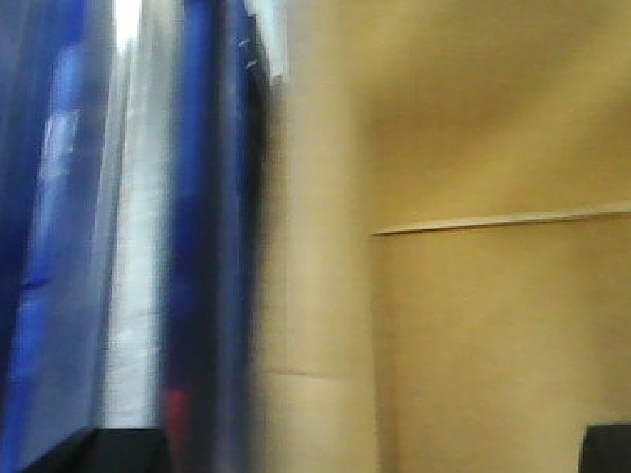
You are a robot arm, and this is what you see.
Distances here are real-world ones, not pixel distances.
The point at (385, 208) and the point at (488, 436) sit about 11.3 cm from each other.
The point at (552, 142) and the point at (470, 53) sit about 6.4 cm from each other.
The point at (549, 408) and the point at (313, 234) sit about 19.6 cm from each other.
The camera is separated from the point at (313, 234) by 17.4 cm.
